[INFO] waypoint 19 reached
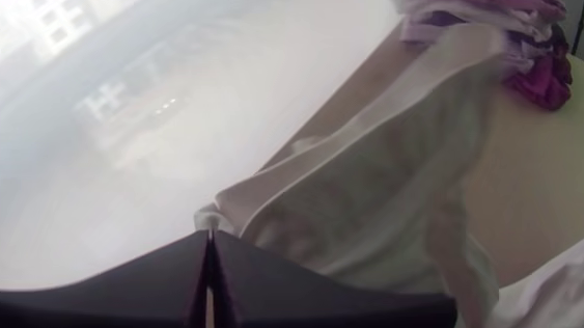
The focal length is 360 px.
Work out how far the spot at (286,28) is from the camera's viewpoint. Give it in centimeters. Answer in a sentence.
Looking through the camera, the spot at (286,28) is about 61.3 centimetres away.

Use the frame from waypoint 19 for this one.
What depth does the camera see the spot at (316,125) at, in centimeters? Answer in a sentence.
From where the picture was taken, the spot at (316,125) is about 52.4 centimetres away.

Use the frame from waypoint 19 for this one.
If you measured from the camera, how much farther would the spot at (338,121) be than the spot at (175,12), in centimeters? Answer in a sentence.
The additional distance from the camera to the spot at (338,121), beyond the spot at (175,12), is 8.2 centimetres.

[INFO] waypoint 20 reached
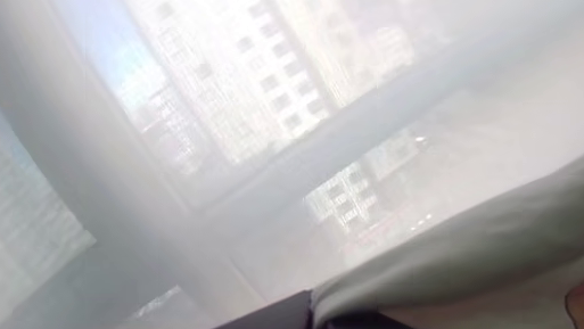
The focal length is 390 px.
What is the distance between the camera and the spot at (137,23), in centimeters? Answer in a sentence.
The spot at (137,23) has a depth from the camera of 42.3 centimetres.

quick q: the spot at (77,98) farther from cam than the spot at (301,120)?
No.

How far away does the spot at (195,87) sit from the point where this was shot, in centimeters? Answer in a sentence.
The camera is separated from the spot at (195,87) by 45.9 centimetres.

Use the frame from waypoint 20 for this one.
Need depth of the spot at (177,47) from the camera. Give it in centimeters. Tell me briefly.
The scene depth at the spot at (177,47) is 44.3 centimetres.

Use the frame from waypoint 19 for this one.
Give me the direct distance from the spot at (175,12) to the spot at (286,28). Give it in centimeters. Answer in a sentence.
The vector from the spot at (175,12) to the spot at (286,28) has a length of 23.1 centimetres.

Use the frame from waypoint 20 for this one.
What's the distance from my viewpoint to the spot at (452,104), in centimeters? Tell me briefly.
The depth of the spot at (452,104) is 55.7 centimetres.

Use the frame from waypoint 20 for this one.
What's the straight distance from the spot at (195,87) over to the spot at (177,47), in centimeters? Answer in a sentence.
Taking depth into account, the spot at (195,87) and the spot at (177,47) are 5.4 centimetres apart.

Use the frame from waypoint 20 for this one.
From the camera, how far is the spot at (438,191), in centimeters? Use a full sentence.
The distance between the camera and the spot at (438,191) comes out to 57.9 centimetres.

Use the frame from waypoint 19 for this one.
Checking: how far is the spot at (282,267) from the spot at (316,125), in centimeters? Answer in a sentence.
The vector from the spot at (282,267) to the spot at (316,125) has a length of 46.1 centimetres.

